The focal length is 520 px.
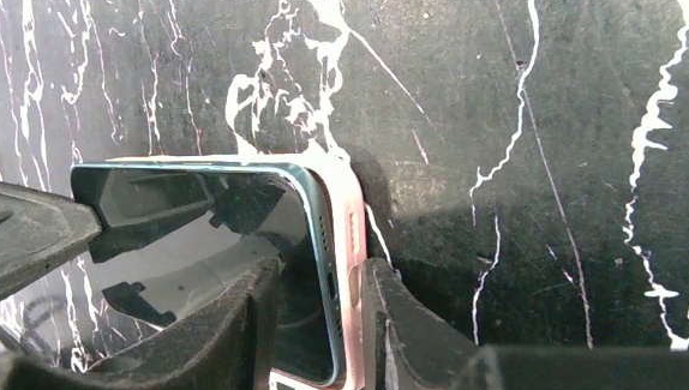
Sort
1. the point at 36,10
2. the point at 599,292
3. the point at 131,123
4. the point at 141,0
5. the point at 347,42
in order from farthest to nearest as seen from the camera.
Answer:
1. the point at 36,10
2. the point at 131,123
3. the point at 141,0
4. the point at 347,42
5. the point at 599,292

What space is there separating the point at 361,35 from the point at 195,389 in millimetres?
100

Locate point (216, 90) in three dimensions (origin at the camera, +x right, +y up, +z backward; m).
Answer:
(-0.045, 0.037, -0.185)

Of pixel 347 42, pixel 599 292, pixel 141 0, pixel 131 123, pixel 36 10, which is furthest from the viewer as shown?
pixel 36 10

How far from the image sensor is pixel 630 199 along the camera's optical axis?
104mm

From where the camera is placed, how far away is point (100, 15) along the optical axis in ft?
0.76

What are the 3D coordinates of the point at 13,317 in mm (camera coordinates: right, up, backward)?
(-281, -104, -435)

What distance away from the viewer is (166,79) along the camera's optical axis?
206 mm

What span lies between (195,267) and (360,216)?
0.07 metres

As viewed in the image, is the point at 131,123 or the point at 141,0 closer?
the point at 141,0

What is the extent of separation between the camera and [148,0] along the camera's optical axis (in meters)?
0.20

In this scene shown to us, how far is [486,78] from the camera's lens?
119mm

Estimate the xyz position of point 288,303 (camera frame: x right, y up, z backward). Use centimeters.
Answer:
(-1.7, -3.3, -15.8)

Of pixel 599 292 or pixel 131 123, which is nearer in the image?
pixel 599 292

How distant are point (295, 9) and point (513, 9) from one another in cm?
6.6

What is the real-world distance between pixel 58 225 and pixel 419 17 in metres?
0.17

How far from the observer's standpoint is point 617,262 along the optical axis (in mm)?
107

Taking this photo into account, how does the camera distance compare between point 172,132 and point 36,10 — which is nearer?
point 172,132

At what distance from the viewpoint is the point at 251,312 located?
116mm

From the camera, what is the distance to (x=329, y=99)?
15.1 centimetres

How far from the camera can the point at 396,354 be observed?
78 mm

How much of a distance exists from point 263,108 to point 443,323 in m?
0.10
